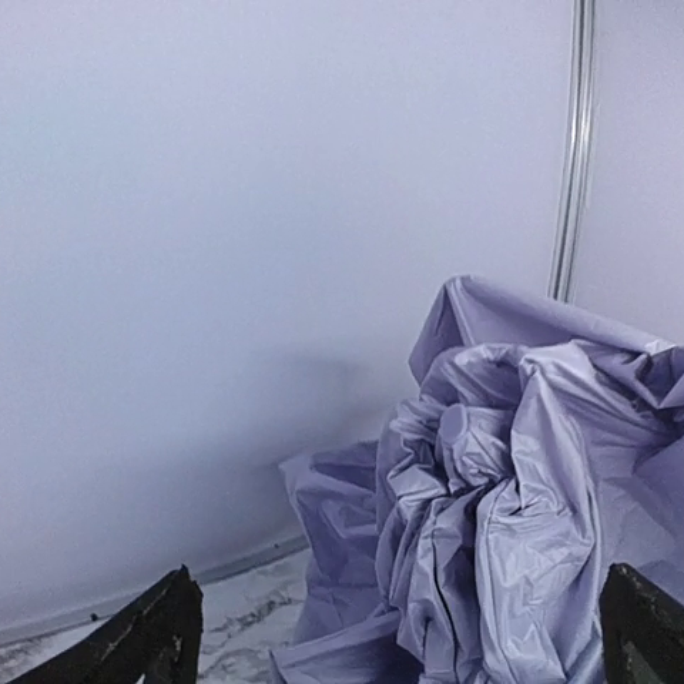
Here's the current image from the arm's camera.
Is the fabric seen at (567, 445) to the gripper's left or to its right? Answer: Right.
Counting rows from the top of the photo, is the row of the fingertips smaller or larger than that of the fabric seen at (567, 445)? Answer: Larger.
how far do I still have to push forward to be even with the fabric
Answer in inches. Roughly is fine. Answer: 4 inches.
